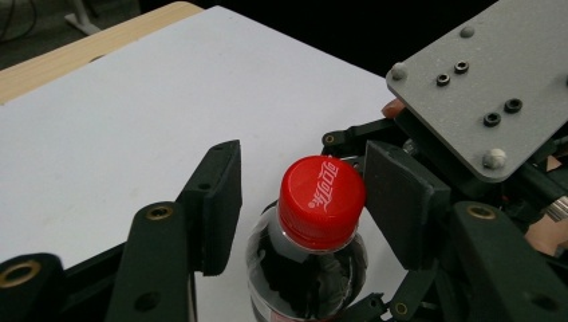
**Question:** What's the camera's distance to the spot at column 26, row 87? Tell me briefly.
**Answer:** It's about 15.0 inches away.

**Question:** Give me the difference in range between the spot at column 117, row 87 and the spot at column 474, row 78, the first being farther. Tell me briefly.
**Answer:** It's 11.0 inches deeper.

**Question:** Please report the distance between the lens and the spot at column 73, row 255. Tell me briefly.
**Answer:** I'd estimate 9.9 inches.

